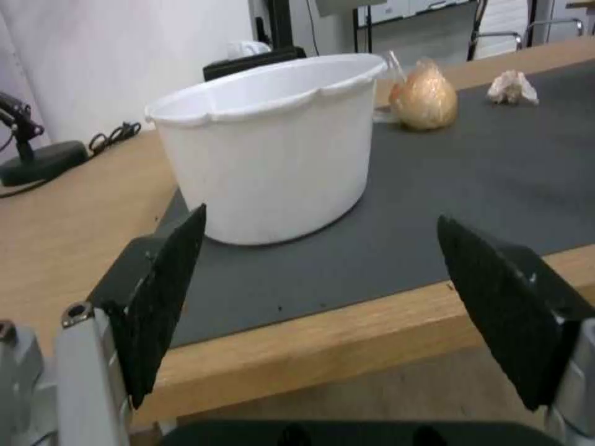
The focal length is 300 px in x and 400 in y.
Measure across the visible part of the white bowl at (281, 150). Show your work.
Physical span ~ 16.9 cm
Edge pixels: (177, 181), (371, 125)
Apparent span = sqrt((371 - 177)**2 + (181 - 125)**2) = 202 px
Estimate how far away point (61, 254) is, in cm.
31.3
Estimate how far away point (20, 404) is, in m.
0.07
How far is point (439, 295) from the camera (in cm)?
18.8
